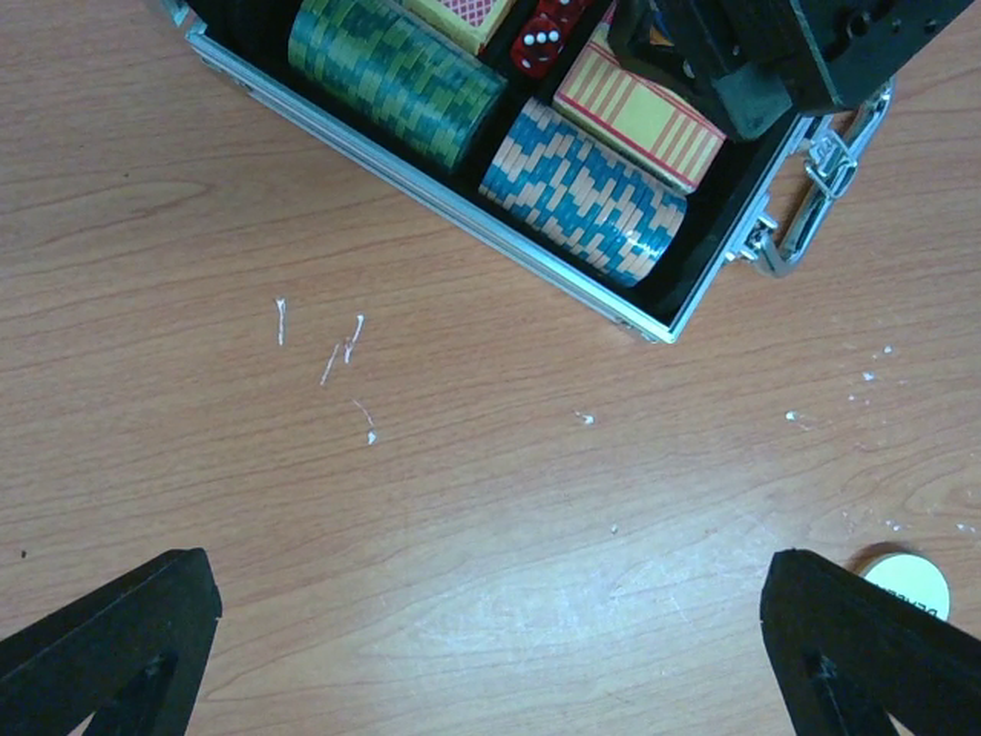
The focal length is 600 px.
wrist-cam end effector alignment to the chrome handle located at x=833, y=154:
Right 140 millimeters and up 50 millimeters
fingers to the chrome handle located at x=833, y=154 forward along the tool axis:
186 millimeters
